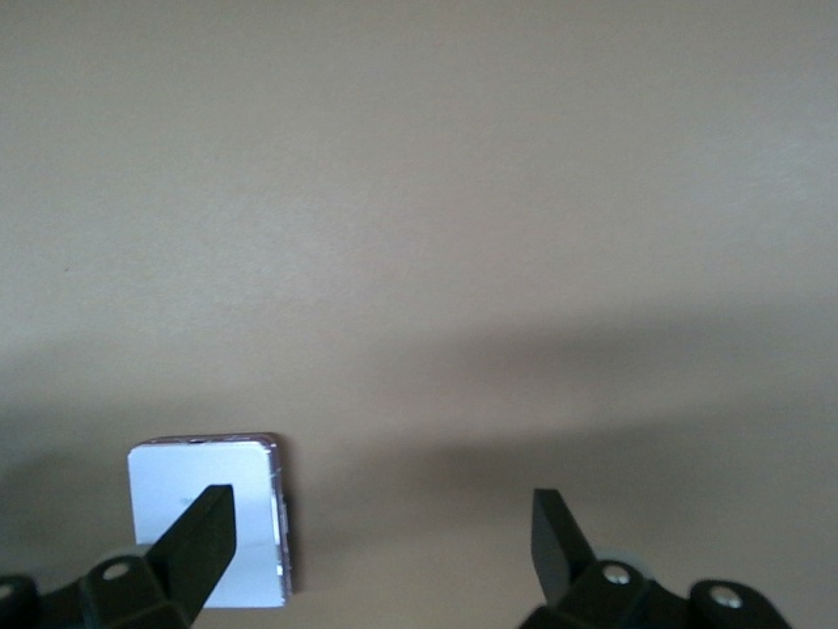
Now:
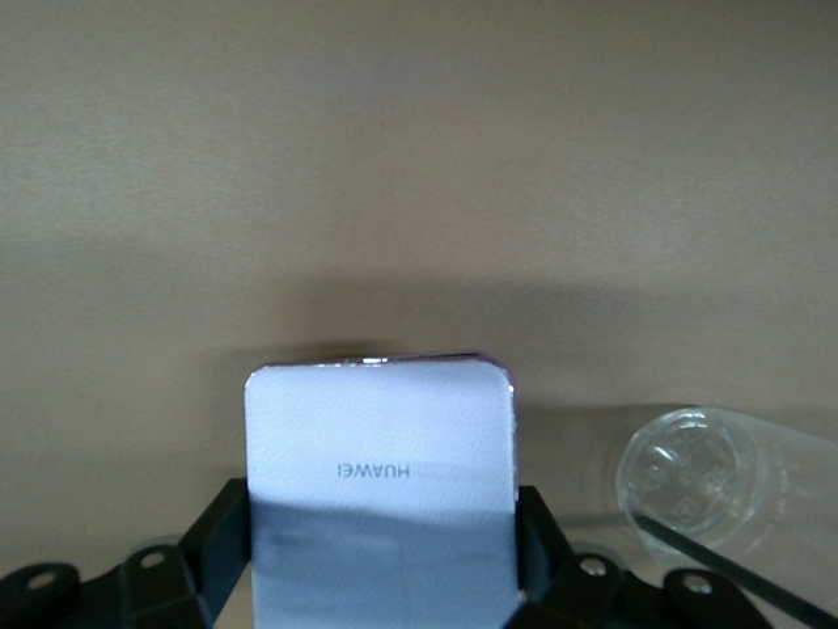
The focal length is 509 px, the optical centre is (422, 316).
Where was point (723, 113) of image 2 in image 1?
out of view
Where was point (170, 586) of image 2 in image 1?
on the gripper
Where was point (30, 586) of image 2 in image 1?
on the gripper
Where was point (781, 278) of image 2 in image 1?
out of view
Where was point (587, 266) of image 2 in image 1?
out of view
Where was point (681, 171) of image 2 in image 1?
out of view
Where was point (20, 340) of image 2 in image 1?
[746, 174]
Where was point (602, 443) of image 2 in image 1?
out of view
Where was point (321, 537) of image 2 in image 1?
out of view
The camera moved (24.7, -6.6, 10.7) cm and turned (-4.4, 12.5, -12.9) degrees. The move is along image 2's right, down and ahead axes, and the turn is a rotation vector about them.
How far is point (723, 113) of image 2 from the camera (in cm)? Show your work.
Same point in image 1: out of view, so can't triangulate
Depth by eye: about 18.9 cm
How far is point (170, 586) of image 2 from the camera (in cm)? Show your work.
Same point in image 1: it moves with the camera, so can't triangulate
Depth by eye: about 10.1 cm
